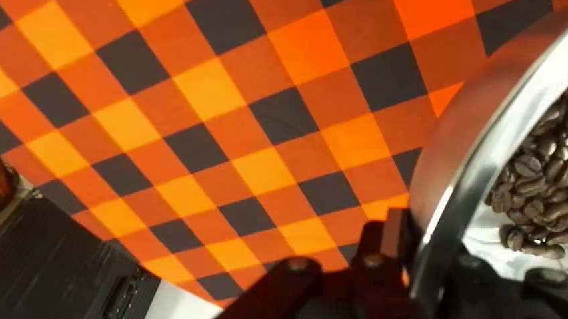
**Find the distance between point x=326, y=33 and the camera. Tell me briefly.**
About 31.9 cm from the camera.

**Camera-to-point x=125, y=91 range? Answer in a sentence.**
Point x=125, y=91 sits about 38.0 cm away.

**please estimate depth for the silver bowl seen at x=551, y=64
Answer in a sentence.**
The depth is 10.7 cm.

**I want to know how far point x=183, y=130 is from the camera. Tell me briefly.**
Approximately 39.6 cm.

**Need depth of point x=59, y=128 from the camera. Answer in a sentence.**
It's about 41.8 cm away.

